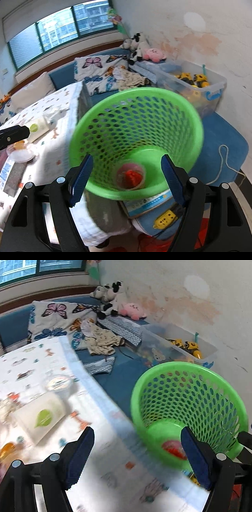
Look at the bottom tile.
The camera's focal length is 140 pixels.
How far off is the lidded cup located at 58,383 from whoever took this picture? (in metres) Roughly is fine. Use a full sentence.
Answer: The lidded cup located at 58,383 lies at roughly 0.27 metres from the camera.
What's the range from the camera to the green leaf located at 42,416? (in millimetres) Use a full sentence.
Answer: The green leaf located at 42,416 appears at a camera distance of 183 millimetres.
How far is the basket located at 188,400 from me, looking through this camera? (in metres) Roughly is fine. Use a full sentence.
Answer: Measured from the camera, the basket located at 188,400 is 0.41 metres away.
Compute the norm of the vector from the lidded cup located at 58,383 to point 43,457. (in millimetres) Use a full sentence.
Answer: The Euclidean distance from the lidded cup located at 58,383 to point 43,457 measures 148 millimetres.
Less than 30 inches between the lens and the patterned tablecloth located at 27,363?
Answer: yep
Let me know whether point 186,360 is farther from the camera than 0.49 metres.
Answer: yep
